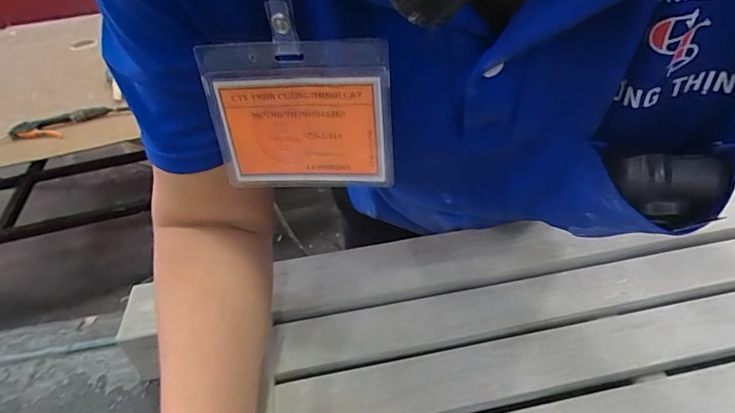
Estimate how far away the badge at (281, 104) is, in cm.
24.5
